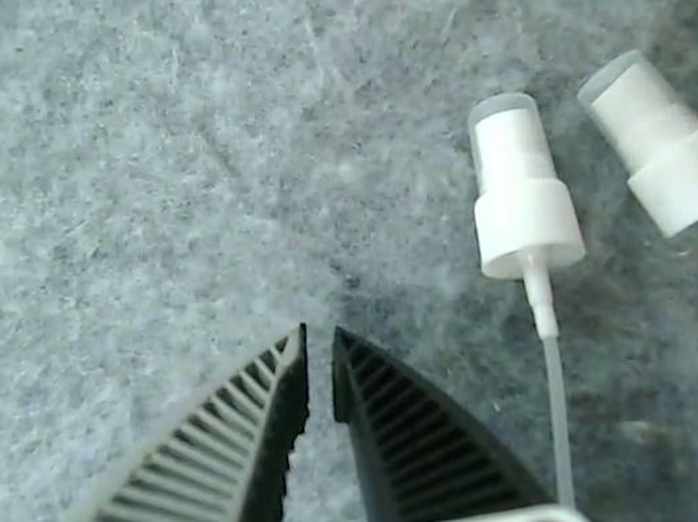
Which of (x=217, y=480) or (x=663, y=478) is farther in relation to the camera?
(x=663, y=478)

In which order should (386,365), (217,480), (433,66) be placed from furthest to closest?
(433,66) → (386,365) → (217,480)

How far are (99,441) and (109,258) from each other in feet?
0.145

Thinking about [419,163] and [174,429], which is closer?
[174,429]

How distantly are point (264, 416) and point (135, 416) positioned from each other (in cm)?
5.7

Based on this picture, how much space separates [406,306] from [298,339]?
28mm

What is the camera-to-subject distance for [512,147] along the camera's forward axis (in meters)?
0.129

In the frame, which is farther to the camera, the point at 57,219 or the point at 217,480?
the point at 57,219

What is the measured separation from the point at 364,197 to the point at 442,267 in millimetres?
25

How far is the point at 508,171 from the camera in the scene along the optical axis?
126mm

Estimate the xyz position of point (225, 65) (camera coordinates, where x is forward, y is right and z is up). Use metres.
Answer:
(0.159, -0.031, 0.050)

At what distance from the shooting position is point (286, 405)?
0.112 m

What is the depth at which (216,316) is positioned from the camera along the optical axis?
14.6 centimetres

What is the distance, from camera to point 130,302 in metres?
0.151

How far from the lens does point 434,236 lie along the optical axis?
0.141 metres

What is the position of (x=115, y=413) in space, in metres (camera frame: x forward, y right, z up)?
(0.146, -0.055, -0.036)

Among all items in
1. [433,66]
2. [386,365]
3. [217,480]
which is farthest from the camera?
[433,66]

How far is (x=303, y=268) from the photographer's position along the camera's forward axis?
145 mm

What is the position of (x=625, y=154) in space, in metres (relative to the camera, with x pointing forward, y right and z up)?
(0.130, 0.060, 0.023)

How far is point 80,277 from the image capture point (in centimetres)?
15.4

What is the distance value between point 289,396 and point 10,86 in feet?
0.392

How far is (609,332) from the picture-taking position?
131 millimetres

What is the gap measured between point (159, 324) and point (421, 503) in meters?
0.086
